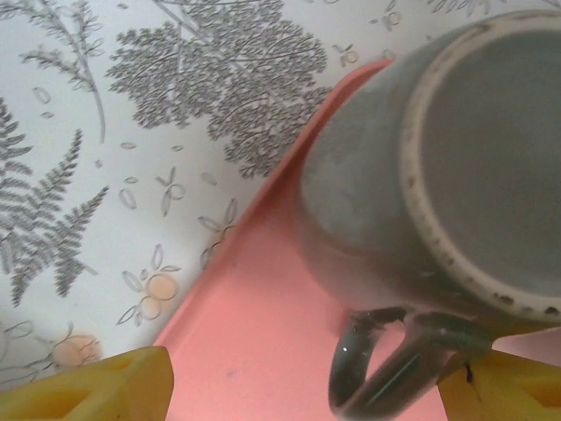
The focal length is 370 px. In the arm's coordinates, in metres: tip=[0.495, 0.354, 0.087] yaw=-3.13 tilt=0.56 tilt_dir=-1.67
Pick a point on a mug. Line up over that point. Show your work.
Mug: at (445, 204)
Going straight down, the gripper lands at: (294, 324)
Gap right in the picture ≈ 0.020 m
Gap up in the picture ≈ 0.034 m
Picture right, in the arm's axes = (cos(yaw), sin(yaw)) = (cos(-3.13), sin(-3.13)) = (-1.000, -0.012)
Picture up, in the arm's axes = (-sin(yaw), cos(yaw)) = (0.012, -1.000)
Move = gap right · picture right + gap up · picture up = 0.020 · (-1.000, -0.012) + 0.034 · (0.012, -1.000) = (-0.020, -0.034) m
Goal = tip + move = (0.495, 0.354) + (-0.020, -0.034) = (0.475, 0.320) m
Distance to move = √((-0.020)² + (-0.034)²) = 0.039 m
Lined up already (within 0.02 m)? 0.039 ≥ 0.02, so no
